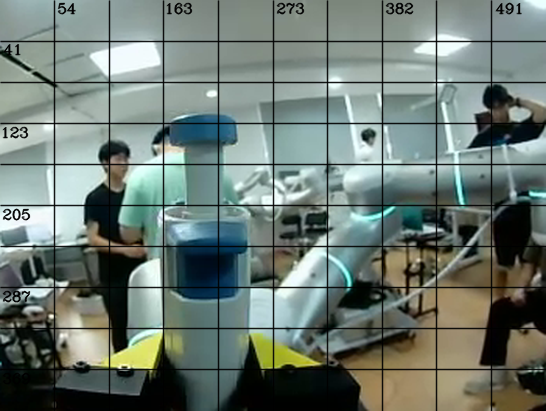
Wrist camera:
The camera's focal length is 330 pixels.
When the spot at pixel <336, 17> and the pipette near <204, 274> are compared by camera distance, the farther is the spot at pixel <336, 17>.
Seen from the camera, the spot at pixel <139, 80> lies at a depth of 3.39 metres.
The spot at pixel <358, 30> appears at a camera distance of 3.06 metres.
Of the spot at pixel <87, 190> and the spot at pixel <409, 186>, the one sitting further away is the spot at pixel <87, 190>.
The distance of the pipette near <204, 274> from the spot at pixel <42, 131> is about 5.11 metres.
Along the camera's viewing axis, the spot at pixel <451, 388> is 1.54 metres out.
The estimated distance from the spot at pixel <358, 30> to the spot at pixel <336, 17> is 0.46 metres.
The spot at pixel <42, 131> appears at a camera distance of 3.86 metres.
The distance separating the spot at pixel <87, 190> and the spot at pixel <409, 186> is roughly 5.33 metres.
